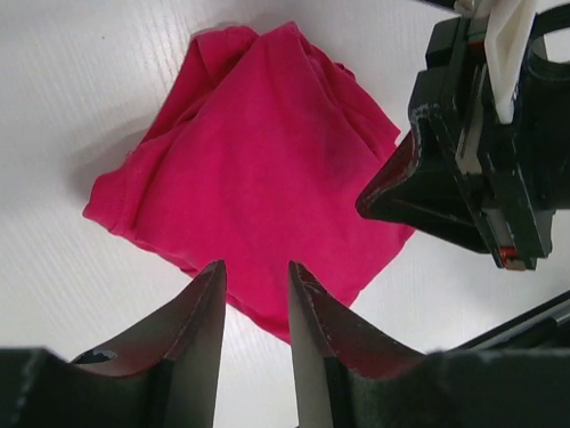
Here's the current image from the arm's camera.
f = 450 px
### The spot at (402,200) is how far from the camera?
~23.5 cm

### What's the camera depth reading for the spot at (531,275)?
~49.3 cm

### Compared to the spot at (230,192), how much farther from the lens is the spot at (560,330)?
~27.0 cm

### Estimate how far from the lens the spot at (233,424) is.
~41.2 cm

### Estimate how far from the lens the spot at (301,42) is.
~26.5 cm

